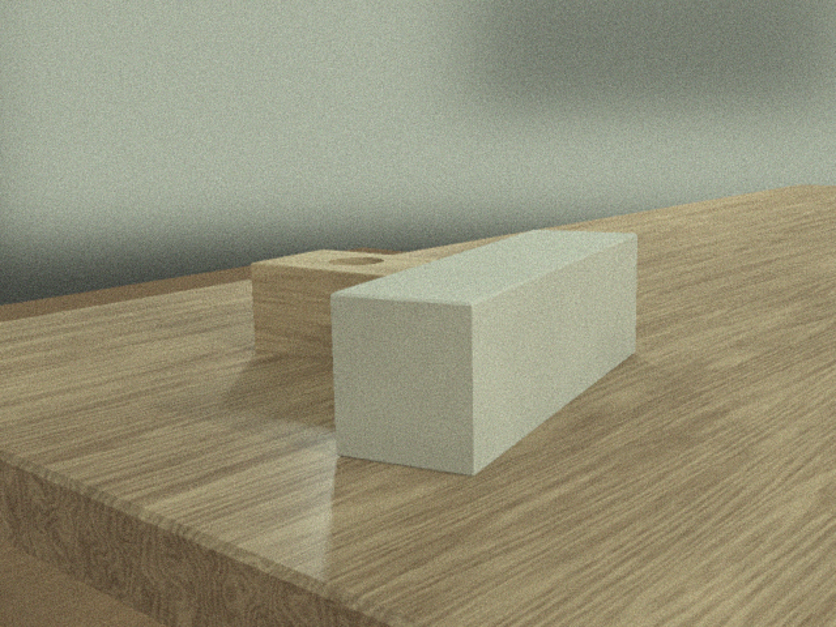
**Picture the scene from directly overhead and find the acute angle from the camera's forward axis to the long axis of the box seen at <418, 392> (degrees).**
28

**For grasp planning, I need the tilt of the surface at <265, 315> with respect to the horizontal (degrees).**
90

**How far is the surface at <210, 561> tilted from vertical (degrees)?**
0

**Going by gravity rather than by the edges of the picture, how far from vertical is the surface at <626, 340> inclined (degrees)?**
0

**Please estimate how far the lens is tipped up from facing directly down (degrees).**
79

